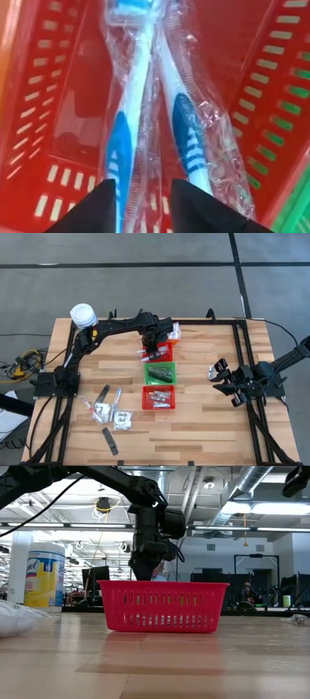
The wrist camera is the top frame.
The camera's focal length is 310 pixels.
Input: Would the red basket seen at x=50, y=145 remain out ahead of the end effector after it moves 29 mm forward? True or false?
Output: True.
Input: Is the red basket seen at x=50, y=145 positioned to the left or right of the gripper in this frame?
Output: Left.
